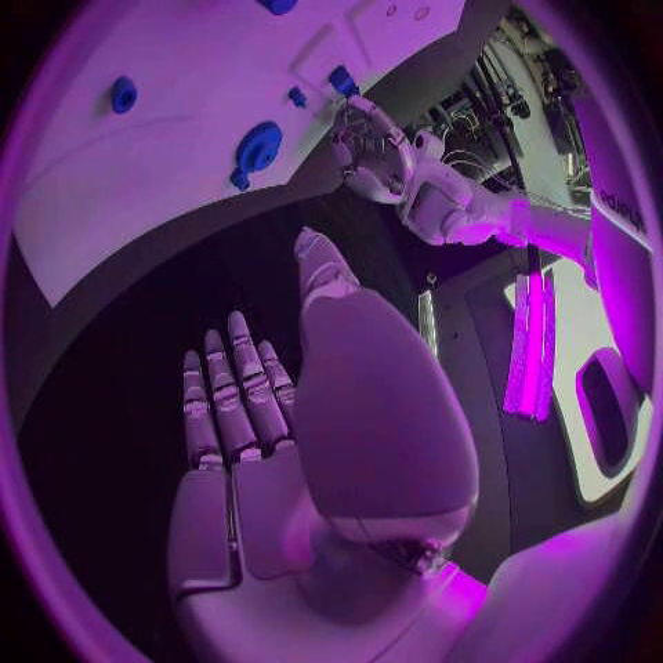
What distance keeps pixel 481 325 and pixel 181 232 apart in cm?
273.3

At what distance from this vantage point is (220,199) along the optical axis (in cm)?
21.2

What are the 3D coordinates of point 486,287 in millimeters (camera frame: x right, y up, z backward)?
(2336, 507, -2087)

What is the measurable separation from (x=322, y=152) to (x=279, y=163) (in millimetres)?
134

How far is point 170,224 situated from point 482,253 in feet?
12.171

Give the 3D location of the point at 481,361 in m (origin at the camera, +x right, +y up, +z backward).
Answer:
(1.743, -0.266, -1.657)

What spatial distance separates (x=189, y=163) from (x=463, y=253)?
11.356ft

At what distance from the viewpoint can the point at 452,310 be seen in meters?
2.301

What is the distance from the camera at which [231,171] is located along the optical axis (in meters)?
0.182

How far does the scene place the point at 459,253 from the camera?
8.166 ft

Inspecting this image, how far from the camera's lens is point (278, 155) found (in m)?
0.227

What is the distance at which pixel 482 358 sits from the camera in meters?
1.659

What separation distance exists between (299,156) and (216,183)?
0.164 meters

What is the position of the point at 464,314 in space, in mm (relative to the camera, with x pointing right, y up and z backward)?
(1891, 189, -2127)

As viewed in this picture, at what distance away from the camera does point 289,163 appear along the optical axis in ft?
0.895

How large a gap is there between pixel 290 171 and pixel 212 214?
0.529 ft

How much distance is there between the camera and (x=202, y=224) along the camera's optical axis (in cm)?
23.2

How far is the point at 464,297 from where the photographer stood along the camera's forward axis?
2271 mm
